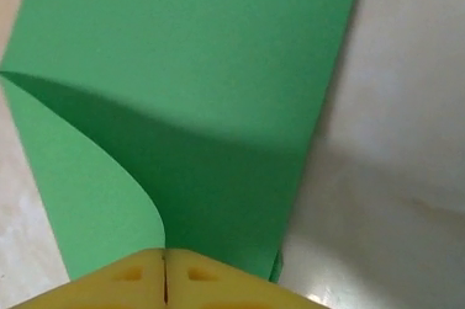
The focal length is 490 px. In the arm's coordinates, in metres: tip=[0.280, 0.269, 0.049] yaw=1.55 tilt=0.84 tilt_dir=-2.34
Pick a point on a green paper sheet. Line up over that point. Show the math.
Green paper sheet: pixel (167, 69)
Going straight down, the gripper lands at: (255, 242)
Offset right in the picture ≈ -0.026 m
Offset up in the picture ≈ 0.046 m
Picture right, in the arm's axes = (cos(yaw), sin(yaw)) = (cos(1.55), sin(1.55)) = (0.021, 1.000)
Picture up, in the arm's axes = (-sin(yaw), cos(yaw)) = (-1.000, 0.021)
Move = offset right × picture right + offset up × picture up = -0.026 × (0.021, 1.000) + 0.046 × (-1.000, 0.021) = (-0.047, -0.025) m
Goal = tip + move = (0.280, 0.269) + (-0.047, -0.025) = (0.233, 0.244) m
Length of the move = √((-0.047)² + (-0.025)²) = 0.053 m
Lined up already (within 0.02 m)? 0.053 ≥ 0.02, so no
